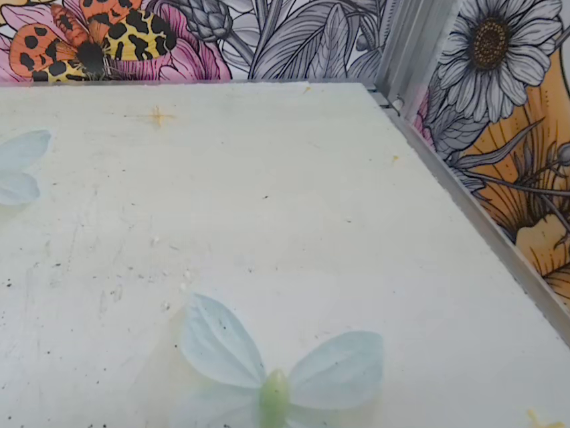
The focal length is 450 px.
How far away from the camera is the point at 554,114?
356mm

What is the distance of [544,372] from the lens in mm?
259

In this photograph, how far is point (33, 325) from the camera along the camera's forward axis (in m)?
0.206

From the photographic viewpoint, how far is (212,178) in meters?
0.312

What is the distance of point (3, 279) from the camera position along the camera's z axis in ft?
0.721

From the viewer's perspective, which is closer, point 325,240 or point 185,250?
point 185,250

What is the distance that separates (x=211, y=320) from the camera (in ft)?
0.761

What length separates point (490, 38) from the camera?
39.7 centimetres

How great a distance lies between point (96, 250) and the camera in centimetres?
24.7

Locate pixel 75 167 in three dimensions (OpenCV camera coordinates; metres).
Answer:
(-0.148, -0.030, 0.293)

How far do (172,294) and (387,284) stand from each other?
0.126 m

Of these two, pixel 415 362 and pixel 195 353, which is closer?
pixel 195 353

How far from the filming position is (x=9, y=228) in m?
0.244

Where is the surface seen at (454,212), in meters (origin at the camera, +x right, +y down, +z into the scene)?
(0.113, -0.001, 0.341)

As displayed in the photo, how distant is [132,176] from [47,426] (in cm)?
16.3

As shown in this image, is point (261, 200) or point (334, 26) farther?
point (334, 26)

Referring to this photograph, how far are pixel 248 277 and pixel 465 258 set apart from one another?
0.142 metres

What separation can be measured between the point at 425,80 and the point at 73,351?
15.28 inches

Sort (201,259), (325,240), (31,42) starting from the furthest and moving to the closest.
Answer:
1. (31,42)
2. (325,240)
3. (201,259)

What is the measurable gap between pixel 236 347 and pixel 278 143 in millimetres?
174

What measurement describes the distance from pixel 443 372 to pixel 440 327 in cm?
2.7

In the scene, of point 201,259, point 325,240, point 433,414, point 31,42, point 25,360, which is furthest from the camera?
point 31,42

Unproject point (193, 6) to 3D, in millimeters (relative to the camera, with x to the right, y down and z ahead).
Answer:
(-88, -179, 406)
